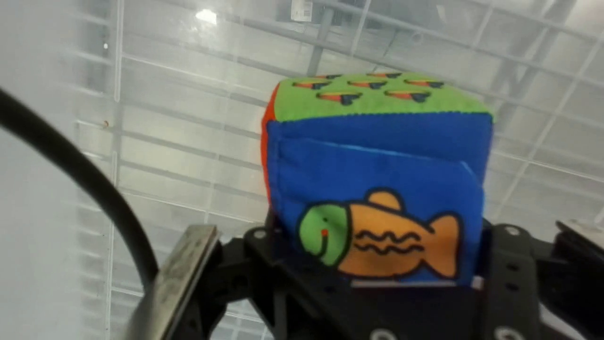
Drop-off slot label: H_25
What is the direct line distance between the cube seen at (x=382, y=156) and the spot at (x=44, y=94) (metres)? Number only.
0.200

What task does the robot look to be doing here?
Picking up or placing a soft toy block

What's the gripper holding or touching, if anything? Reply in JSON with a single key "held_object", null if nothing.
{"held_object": "soft fabric block with a fish picture"}

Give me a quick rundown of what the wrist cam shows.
A soft fabric block is between the dark gripper fingers, with an orange and green cartoon fish on its blue front and a green patterned top. Behind it is a pale surface with a white wire grid. A black cable or similar dark curved strip runs down the left side.

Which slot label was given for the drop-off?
The drop-off slot label is H_25.

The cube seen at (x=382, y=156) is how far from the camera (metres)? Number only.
0.113

